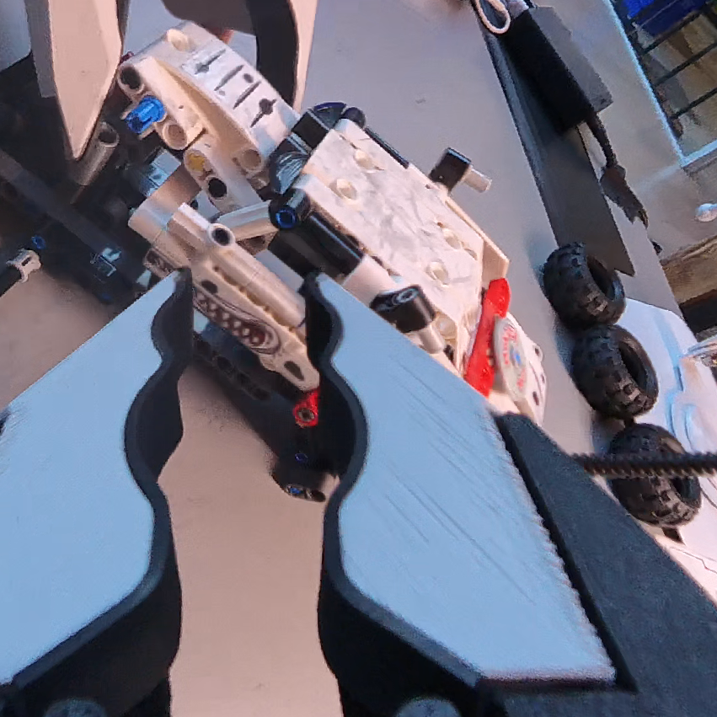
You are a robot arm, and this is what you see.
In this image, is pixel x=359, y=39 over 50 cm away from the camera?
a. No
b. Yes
a.
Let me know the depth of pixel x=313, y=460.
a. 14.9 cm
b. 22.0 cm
b.
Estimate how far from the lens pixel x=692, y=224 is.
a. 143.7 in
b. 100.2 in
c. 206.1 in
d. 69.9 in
a.
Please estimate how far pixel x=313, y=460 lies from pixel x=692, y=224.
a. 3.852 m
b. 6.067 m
a.
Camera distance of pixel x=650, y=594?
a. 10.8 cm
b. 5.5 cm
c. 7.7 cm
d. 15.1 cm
c.
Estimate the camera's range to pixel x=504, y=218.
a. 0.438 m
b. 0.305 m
a.
